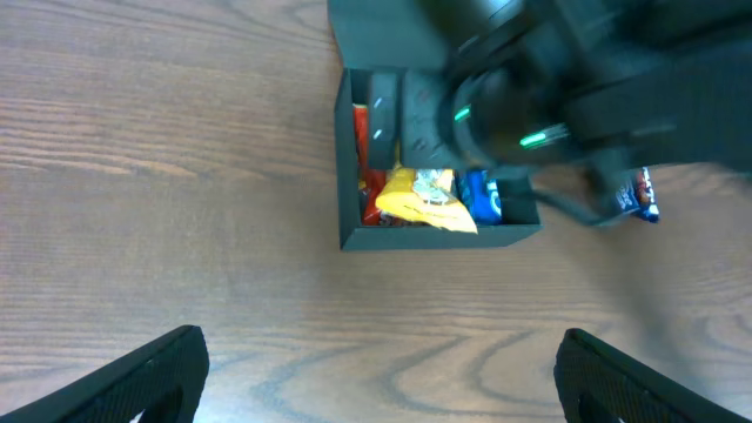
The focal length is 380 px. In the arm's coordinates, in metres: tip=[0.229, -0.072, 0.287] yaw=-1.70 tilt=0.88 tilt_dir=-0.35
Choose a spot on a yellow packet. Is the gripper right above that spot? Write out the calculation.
Yellow packet: at (416, 199)
Spot straight below the gripper: (295, 363)
Offset right in the image ≈ 0.088 m
Offset up in the image ≈ 0.138 m
Image right, in the arm's axes = (cos(yaw), sin(yaw)) = (cos(-1.70), sin(-1.70)) = (-0.129, -0.992)
Image up, in the arm's axes = (-sin(yaw), cos(yaw)) = (0.992, -0.129)
Move = offset right × image right + offset up × image up = 0.088 × (-0.129, -0.992) + 0.138 × (0.992, -0.129) = (0.126, -0.105) m
Goal = tip + move = (0.229, -0.072) + (0.126, -0.105) = (0.355, -0.177) m
Length of the move = √(0.126² + (-0.105)²) = 0.164 m
Lined up (within 0.02 m)? 0.164 ≥ 0.02, so no
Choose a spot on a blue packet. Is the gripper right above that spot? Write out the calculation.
Blue packet: at (478, 189)
Spot straight below the gripper: (295, 363)
Offset right in the image ≈ 0.184 m
Offset up in the image ≈ 0.186 m
Image right, in the arm's axes = (cos(yaw), sin(yaw)) = (cos(-1.70), sin(-1.70)) = (-0.129, -0.992)
Image up, in the arm's axes = (-sin(yaw), cos(yaw)) = (0.992, -0.129)
Move = offset right × image right + offset up × image up = 0.184 × (-0.129, -0.992) + 0.186 × (0.992, -0.129) = (0.161, -0.207) m
Goal = tip + move = (0.229, -0.072) + (0.161, -0.207) = (0.390, -0.279) m
Length of the move = √(0.161² + (-0.207)²) = 0.262 m
Lined up (within 0.02 m)? 0.262 ≥ 0.02, so no
